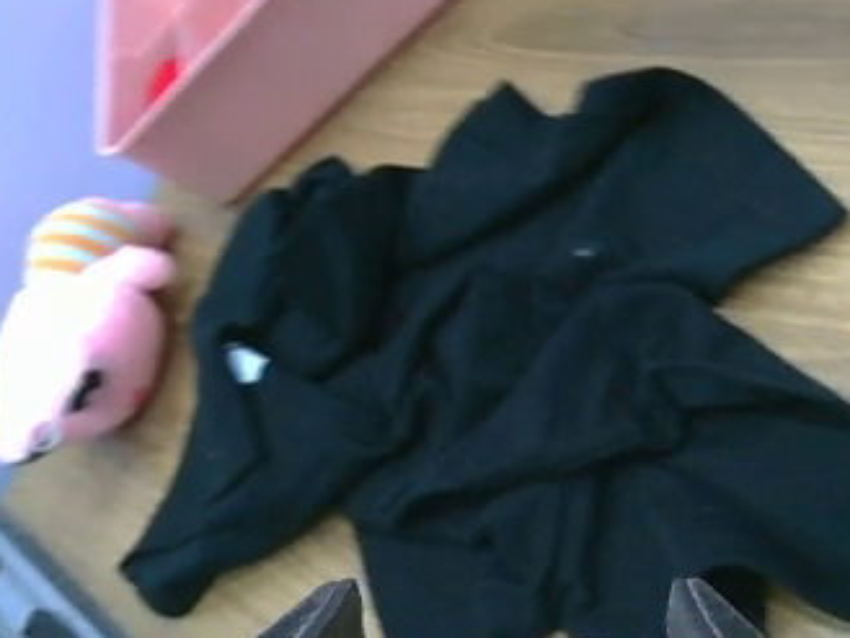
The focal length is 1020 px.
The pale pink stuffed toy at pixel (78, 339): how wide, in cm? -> approximately 9.3 centimetres
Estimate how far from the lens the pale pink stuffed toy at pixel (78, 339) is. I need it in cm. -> approximately 59.4 centimetres
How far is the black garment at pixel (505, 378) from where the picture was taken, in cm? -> approximately 41.7 centimetres
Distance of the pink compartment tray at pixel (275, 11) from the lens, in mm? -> approximately 558 millimetres
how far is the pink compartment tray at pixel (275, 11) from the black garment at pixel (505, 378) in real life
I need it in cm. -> approximately 29.1 centimetres
